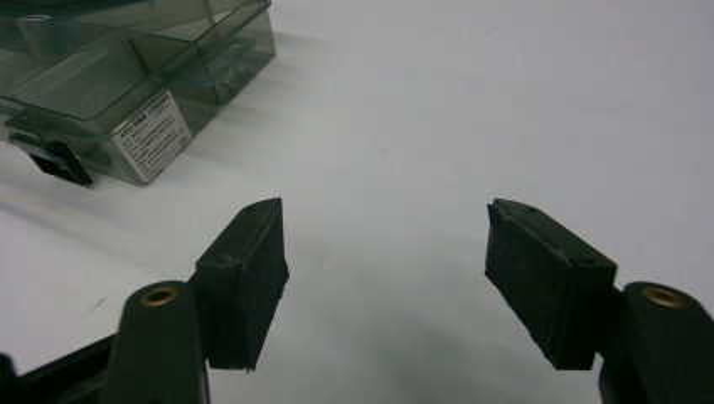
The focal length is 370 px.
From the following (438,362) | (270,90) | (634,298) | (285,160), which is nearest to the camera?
(634,298)

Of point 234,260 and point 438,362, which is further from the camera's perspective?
point 438,362

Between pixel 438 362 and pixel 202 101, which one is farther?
pixel 202 101

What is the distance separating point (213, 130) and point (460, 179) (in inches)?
5.22

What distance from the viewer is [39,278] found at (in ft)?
0.486

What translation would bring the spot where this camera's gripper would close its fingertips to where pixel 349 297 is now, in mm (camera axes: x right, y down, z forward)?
(-11, 28, 26)

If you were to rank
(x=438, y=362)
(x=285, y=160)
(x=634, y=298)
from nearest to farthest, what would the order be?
(x=634, y=298) < (x=438, y=362) < (x=285, y=160)

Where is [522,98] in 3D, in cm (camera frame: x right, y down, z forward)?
(9.3, -5.8, 20.2)

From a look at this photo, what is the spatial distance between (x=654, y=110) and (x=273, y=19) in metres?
0.249

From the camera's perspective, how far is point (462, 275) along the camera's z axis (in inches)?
5.56

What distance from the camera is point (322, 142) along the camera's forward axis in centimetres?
18.9

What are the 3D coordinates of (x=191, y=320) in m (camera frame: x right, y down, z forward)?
(-0.026, 0.019, 0.058)

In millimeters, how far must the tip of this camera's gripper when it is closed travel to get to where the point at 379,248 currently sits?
39

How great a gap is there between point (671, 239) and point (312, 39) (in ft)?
0.749

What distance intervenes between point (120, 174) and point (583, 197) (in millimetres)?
212

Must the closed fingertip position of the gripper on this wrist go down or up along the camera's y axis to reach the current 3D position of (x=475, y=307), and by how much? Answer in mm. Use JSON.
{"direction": "down", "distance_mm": 30}

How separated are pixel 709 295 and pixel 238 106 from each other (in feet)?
0.749

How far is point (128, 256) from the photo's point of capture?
0.153 m

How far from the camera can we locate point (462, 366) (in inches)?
4.81

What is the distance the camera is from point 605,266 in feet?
0.217

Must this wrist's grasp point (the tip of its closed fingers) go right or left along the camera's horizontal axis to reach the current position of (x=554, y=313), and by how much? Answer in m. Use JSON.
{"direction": "right", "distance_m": 0.030}

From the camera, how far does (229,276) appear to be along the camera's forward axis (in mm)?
67

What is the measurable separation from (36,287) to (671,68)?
33.9cm

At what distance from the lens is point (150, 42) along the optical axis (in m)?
0.186

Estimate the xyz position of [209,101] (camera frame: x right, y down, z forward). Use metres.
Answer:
(-0.079, -0.054, 0.196)

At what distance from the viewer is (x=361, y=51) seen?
240 millimetres

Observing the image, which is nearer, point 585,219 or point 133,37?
point 585,219
